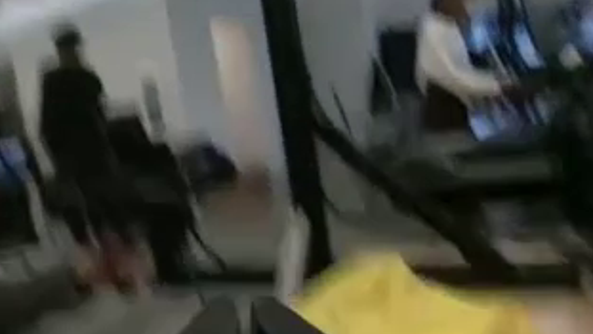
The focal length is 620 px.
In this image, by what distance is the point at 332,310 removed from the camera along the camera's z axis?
678 mm

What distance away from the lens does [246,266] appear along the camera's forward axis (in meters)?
0.923

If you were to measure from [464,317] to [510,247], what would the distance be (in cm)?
24.2

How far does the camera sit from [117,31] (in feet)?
15.753

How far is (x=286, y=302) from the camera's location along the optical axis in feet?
2.602

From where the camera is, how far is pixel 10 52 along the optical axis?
14.941 ft

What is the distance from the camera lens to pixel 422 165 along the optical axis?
1236 millimetres

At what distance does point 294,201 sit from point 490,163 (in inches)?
20.00

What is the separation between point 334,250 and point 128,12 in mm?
4357

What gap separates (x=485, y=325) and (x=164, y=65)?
4543mm

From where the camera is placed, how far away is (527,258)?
79.9cm

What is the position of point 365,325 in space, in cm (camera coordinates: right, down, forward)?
(6.8, 16.2, 64.1)

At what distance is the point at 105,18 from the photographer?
4771mm

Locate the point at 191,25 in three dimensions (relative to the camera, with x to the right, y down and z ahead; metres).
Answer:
(-0.835, -1.102, 4.873)

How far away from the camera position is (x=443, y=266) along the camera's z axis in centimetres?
81.1

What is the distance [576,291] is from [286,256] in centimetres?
33.5

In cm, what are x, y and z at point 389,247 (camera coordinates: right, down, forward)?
(12.9, 11.6, 91.6)
